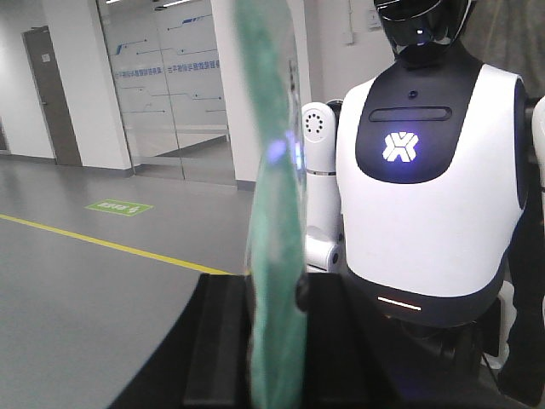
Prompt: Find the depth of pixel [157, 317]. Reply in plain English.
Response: Pixel [157, 317] sits about 7.5 feet away.

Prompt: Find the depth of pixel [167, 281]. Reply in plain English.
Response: Pixel [167, 281] sits about 8.8 feet away.

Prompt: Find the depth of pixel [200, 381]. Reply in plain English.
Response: Pixel [200, 381] sits about 0.2 feet away.

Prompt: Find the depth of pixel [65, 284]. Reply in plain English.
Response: Pixel [65, 284] sits about 9.2 feet away.

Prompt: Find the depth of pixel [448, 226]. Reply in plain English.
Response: Pixel [448, 226] sits about 2.1 feet away.

